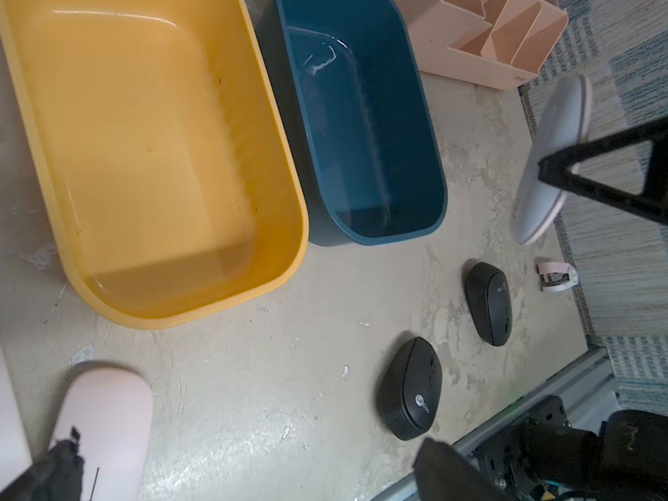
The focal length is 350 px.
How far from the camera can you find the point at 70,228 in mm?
202

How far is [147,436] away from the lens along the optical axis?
20.3 cm

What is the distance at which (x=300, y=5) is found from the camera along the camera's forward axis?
1.140 ft

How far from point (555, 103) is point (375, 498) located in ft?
1.074

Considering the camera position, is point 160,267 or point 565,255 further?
point 565,255

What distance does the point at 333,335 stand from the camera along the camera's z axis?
0.336 meters

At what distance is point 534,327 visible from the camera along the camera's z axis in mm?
582

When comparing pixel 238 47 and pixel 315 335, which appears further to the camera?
pixel 315 335

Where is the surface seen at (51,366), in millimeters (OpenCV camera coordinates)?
(-177, 69, 187)

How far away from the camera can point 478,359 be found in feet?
1.567

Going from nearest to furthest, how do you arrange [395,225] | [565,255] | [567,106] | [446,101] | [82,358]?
[82,358], [567,106], [395,225], [446,101], [565,255]

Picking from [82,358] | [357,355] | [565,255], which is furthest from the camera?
[565,255]

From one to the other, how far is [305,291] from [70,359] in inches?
7.64

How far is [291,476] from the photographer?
28.1 centimetres

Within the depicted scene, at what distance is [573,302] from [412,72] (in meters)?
0.490

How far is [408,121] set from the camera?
0.403 m

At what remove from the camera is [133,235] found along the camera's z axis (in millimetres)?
229

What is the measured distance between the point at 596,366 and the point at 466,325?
1.099 ft

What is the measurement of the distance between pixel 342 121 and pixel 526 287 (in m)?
0.380

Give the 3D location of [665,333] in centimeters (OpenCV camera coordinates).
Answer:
(48.2, 11.9, 64.6)

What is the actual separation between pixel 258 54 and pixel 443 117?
34.8 cm

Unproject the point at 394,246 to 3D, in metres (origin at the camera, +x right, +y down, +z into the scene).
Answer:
(0.062, -0.004, 0.415)

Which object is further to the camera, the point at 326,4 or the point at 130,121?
the point at 326,4
